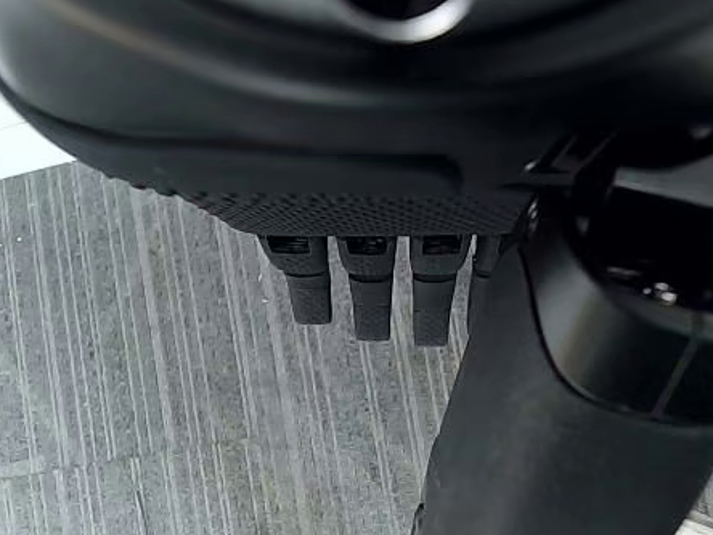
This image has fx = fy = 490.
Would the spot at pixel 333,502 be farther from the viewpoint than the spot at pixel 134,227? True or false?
False.
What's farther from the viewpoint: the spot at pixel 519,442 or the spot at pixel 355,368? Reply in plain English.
The more distant is the spot at pixel 355,368.
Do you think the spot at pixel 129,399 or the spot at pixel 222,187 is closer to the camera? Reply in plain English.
Pretty sure it's the spot at pixel 222,187.
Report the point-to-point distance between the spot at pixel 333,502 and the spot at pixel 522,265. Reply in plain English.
57.3 centimeters or so.
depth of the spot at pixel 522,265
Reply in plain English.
About 5.8 centimeters from the camera.
